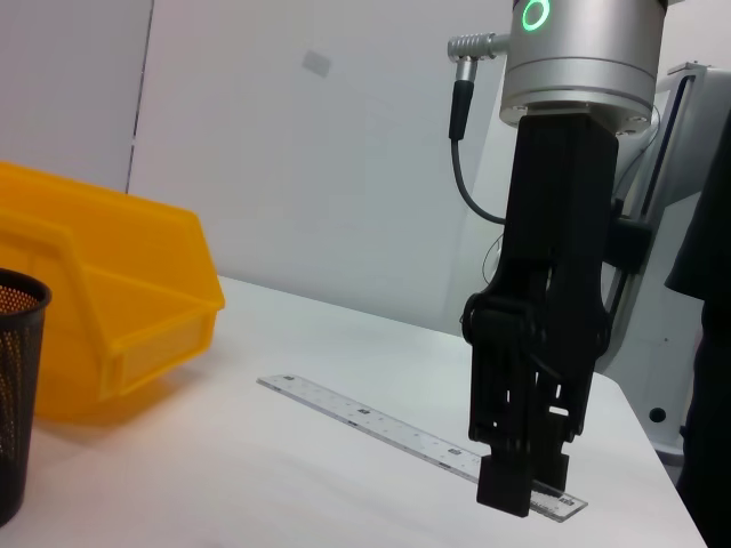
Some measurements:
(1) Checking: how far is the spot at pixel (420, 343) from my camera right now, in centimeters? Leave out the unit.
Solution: 73.1
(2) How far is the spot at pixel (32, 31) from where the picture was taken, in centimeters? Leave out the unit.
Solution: 61.7
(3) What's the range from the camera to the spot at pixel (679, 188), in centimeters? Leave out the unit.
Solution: 191.2
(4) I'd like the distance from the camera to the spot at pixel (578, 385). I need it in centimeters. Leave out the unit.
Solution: 29.1
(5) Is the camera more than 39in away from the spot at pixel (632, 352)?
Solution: yep
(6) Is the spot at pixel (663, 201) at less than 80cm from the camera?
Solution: nope
